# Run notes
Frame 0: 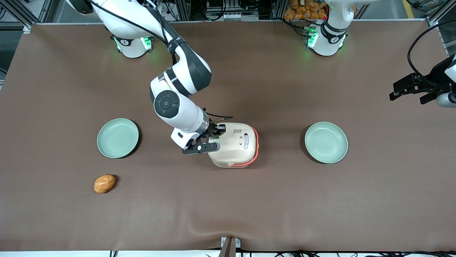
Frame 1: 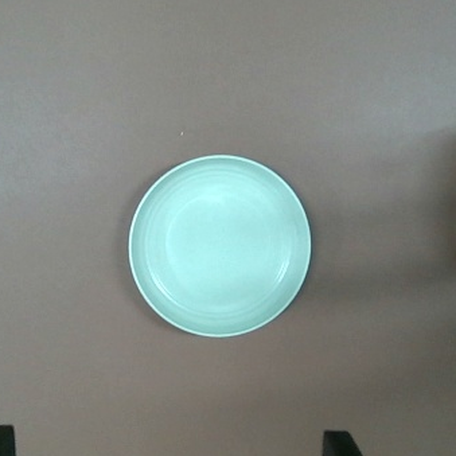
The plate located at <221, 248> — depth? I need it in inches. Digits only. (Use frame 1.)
21.9
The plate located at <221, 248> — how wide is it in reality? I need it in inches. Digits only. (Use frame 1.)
7.5
